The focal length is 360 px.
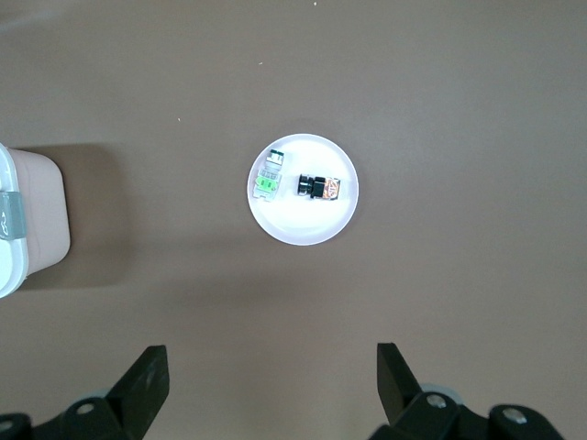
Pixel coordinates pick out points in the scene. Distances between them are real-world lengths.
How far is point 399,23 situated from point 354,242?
14.36 inches

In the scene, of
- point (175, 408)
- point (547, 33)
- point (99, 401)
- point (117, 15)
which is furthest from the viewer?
point (175, 408)

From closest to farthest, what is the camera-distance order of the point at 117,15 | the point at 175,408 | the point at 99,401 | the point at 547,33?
the point at 99,401
the point at 547,33
the point at 117,15
the point at 175,408

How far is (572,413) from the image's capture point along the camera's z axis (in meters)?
0.620

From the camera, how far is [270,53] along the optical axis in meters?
0.585

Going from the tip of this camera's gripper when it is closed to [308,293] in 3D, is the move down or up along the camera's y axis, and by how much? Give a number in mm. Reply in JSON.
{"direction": "down", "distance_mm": 68}

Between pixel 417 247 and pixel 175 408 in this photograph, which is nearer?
pixel 417 247

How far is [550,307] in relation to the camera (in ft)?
1.977

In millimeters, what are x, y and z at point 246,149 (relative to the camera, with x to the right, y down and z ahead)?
(-84, -122, 605)

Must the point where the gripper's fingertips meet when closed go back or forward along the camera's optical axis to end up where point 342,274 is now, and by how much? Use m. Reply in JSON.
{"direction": "forward", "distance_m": 0.454}

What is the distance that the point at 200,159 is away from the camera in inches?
24.08

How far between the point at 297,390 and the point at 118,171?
507 millimetres

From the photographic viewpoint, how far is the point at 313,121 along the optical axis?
1.947 feet

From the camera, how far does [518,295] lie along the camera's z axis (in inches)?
23.76

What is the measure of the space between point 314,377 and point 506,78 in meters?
0.603

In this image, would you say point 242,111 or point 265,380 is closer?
point 242,111

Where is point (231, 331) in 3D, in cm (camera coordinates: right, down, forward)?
(-11.6, 19.9, 64.2)

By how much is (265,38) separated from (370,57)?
175 mm

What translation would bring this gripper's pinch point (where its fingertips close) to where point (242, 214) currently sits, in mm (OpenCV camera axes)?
(-81, -71, 454)

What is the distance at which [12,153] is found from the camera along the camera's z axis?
0.508m

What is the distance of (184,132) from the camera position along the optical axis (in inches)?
23.94

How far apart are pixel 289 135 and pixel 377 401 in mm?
497

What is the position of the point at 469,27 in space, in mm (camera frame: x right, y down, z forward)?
(278, -311, 562)

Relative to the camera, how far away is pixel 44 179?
0.565 metres

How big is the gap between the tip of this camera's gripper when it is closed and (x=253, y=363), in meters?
0.526

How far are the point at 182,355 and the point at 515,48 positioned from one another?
774 mm
